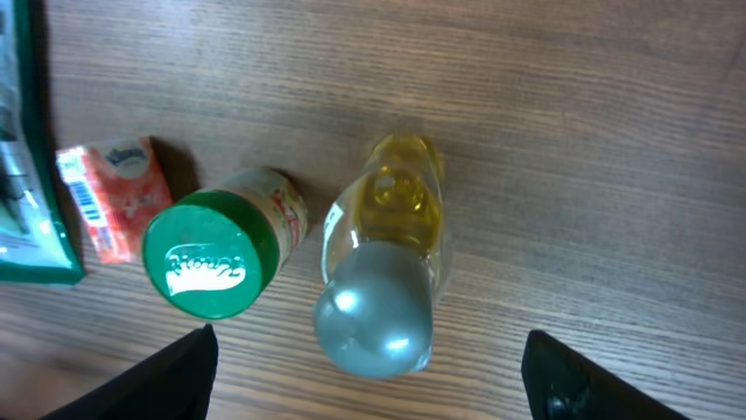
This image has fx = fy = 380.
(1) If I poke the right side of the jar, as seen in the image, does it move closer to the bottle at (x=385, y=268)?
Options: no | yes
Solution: no
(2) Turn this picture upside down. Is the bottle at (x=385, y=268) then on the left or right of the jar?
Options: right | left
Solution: left
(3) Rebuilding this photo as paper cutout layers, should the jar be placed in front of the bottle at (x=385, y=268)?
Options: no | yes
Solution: no
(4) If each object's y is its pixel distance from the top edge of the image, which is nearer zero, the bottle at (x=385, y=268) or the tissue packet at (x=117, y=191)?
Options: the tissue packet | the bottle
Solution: the tissue packet
